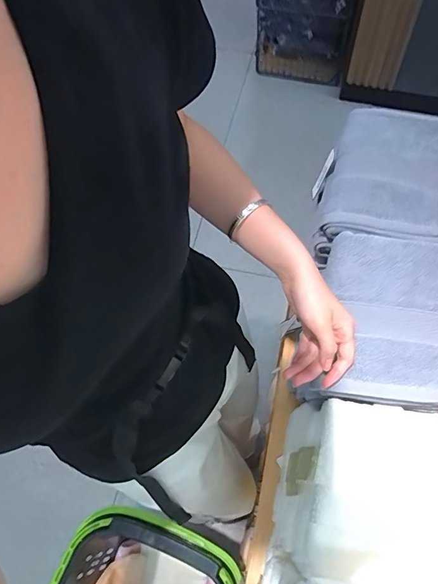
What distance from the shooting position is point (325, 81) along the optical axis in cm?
209.7

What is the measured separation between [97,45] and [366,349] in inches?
14.99

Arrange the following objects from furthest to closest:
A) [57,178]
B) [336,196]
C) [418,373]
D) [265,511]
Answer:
[265,511] → [336,196] → [418,373] → [57,178]

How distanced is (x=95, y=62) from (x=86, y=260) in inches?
3.80

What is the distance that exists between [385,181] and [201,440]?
0.444 meters

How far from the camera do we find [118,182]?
23.8 cm

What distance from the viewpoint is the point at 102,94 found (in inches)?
8.59

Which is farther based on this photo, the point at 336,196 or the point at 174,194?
the point at 336,196

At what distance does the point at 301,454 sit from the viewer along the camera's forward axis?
0.490 meters

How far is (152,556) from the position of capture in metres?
1.009

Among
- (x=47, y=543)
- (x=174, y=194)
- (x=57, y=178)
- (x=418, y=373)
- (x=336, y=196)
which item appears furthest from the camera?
(x=47, y=543)

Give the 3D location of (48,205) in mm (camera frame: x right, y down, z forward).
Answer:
(-83, -41, 218)

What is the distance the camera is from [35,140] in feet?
0.669

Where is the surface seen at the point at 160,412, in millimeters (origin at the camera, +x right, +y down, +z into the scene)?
(-63, 132, 448)

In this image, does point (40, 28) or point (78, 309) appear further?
point (78, 309)

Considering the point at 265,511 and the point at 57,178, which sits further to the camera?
the point at 265,511

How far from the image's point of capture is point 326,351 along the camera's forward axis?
1.426ft

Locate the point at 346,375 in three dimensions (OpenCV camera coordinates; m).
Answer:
(0.145, 0.095, 0.456)

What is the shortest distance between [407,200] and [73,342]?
0.483 metres

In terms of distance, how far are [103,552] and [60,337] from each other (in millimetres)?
937

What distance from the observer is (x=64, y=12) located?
0.200 m

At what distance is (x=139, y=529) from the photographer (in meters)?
0.854

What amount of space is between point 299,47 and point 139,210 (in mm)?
2224
